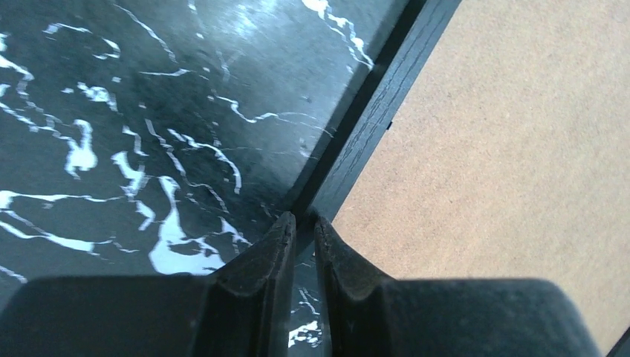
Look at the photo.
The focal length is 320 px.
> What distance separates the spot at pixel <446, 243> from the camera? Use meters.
0.205
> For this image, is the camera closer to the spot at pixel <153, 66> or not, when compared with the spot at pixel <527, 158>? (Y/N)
Y
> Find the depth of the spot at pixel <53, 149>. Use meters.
0.124
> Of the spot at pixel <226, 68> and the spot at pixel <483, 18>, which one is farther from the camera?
spot at pixel <483, 18>
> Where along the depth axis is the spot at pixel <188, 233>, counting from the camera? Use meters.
0.150
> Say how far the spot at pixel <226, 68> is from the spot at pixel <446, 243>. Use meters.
0.166
